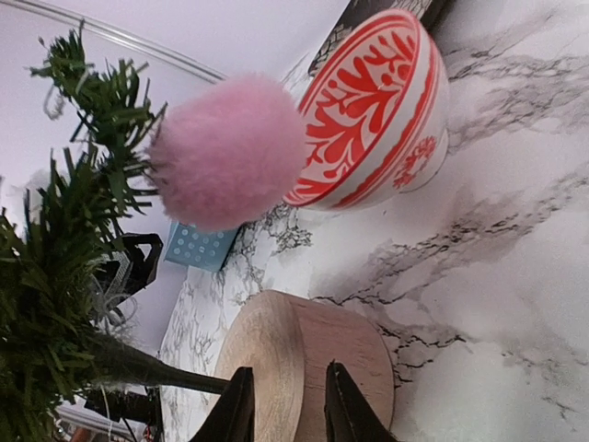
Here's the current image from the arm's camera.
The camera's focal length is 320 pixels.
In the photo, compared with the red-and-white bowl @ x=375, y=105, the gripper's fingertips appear lower.
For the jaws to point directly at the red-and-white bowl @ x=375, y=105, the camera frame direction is up.
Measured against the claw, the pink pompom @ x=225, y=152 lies left.
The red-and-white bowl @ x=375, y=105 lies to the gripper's right.
